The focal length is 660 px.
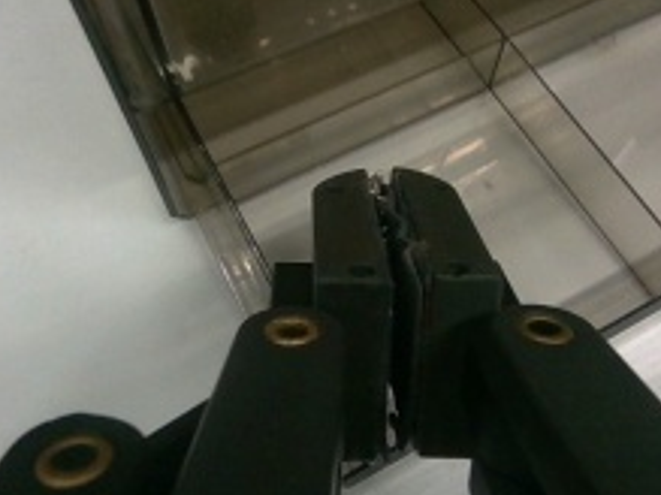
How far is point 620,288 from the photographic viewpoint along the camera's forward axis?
142 mm

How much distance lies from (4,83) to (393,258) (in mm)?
132

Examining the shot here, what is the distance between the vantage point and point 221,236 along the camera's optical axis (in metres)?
0.15

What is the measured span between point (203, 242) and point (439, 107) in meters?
0.07

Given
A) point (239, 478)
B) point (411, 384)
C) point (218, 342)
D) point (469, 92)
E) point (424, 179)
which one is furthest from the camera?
point (469, 92)

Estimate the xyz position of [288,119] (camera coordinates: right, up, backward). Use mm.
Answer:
(-10, 31, -157)

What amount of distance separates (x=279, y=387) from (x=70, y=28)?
15.1 centimetres

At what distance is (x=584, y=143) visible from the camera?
0.514ft

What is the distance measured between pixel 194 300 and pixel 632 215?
9.9cm

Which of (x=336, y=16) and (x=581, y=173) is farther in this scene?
(x=581, y=173)

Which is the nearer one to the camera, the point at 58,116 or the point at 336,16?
the point at 336,16

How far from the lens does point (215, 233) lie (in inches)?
5.84

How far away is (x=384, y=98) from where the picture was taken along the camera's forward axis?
158 millimetres

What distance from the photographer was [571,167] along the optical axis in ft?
0.51

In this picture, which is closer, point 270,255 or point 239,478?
point 239,478

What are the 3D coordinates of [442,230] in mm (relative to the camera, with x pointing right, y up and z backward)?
(15, 2, -88)

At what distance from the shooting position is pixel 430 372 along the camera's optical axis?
0.08 m

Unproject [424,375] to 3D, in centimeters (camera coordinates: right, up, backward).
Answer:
(1.1, -1.6, -8.2)

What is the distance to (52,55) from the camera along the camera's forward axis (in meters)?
0.17

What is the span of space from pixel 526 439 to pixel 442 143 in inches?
4.05

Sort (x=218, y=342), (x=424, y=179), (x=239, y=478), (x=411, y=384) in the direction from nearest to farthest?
(x=239, y=478) → (x=411, y=384) → (x=424, y=179) → (x=218, y=342)

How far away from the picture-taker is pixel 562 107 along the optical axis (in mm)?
161

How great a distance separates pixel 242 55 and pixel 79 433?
7.6 centimetres
